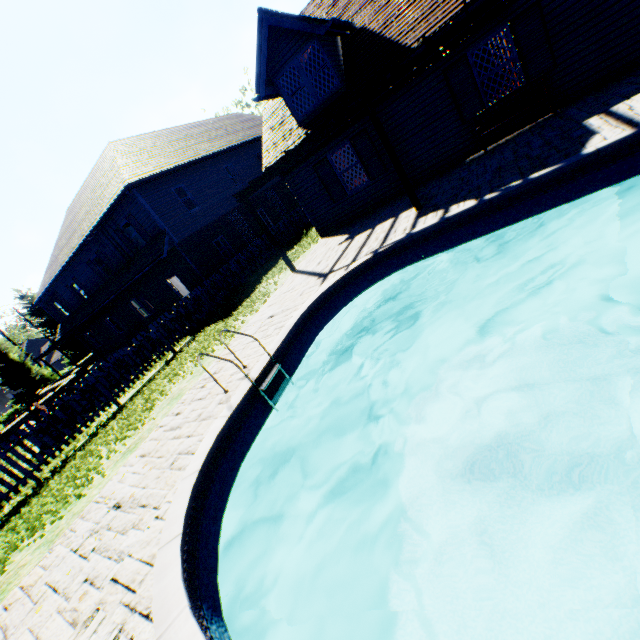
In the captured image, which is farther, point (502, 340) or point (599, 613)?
point (502, 340)

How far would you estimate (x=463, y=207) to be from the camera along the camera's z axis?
6.77m

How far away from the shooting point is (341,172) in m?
12.0

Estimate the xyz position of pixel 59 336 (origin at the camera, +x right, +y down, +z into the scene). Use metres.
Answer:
(-22.91, 1.45, 28.14)

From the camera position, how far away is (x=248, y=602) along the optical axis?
3.85 metres

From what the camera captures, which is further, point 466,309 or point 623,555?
point 466,309

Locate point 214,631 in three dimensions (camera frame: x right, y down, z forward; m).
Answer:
(-0.96, 2.82, 2.90)

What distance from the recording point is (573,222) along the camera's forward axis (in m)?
6.06

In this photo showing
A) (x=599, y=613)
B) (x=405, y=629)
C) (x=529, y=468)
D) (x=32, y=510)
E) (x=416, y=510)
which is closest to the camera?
(x=599, y=613)

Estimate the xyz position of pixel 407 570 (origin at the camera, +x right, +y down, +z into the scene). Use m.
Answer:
(1.19, 3.40, 4.34)

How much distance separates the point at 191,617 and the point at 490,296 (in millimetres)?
7650

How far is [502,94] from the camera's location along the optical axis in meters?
9.32

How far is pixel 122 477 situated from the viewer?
572 cm

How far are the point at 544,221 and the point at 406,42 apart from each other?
23.1 ft

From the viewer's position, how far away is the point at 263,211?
23625 mm

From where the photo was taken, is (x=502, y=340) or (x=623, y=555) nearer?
(x=623, y=555)

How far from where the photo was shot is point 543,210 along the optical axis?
20.1 feet

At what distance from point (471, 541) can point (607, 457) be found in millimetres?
2042

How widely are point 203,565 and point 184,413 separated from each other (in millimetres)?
3368

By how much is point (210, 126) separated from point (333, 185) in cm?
2072

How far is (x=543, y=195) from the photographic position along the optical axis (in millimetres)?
5980

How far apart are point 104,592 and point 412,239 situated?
25.2 ft

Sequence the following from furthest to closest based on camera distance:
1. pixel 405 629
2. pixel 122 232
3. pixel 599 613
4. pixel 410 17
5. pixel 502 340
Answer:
pixel 122 232 > pixel 410 17 > pixel 502 340 > pixel 405 629 > pixel 599 613
